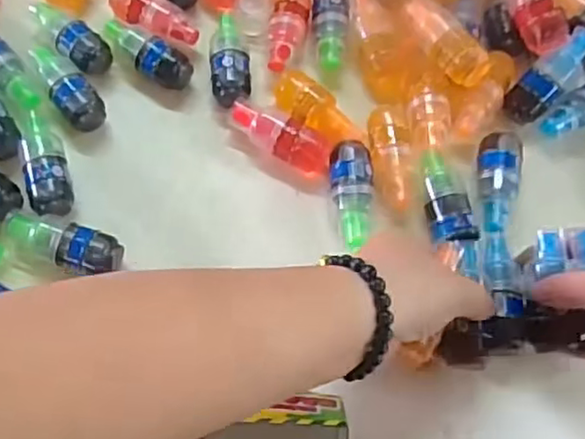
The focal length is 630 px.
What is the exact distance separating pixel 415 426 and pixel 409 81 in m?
0.25

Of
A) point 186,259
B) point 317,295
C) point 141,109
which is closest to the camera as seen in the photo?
point 317,295

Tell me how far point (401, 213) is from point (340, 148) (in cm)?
6.3

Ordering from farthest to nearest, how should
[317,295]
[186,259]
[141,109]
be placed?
[141,109] → [186,259] → [317,295]

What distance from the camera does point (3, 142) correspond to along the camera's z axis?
42.9cm

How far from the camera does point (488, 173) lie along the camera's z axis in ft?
1.50

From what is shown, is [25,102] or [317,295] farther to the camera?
[25,102]

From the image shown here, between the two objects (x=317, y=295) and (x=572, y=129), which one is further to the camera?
(x=572, y=129)

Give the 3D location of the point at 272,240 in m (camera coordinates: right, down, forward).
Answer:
(-0.014, 0.015, 0.437)

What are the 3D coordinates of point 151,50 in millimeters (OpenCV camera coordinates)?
(-106, -127, 463)

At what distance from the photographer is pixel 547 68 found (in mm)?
481

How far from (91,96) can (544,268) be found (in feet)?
1.08

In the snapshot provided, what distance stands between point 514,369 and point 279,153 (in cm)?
20.8

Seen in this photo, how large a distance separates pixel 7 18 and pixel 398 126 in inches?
13.12

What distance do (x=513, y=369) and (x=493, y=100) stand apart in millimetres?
196

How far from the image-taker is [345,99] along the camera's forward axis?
0.50 m

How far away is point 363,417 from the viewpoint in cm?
39.7

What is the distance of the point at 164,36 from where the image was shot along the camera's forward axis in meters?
0.48

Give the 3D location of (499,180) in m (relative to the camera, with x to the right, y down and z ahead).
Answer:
(0.144, -0.027, 0.455)

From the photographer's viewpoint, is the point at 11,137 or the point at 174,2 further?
the point at 174,2

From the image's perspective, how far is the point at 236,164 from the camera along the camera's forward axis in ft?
1.53

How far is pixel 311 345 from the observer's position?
0.30m

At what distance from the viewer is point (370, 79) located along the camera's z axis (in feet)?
1.62
